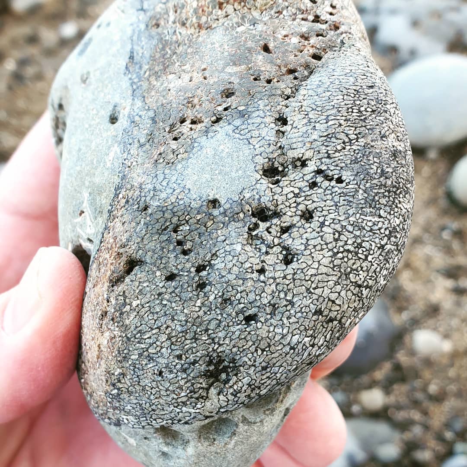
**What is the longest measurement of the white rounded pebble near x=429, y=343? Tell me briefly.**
About 0.026 m.

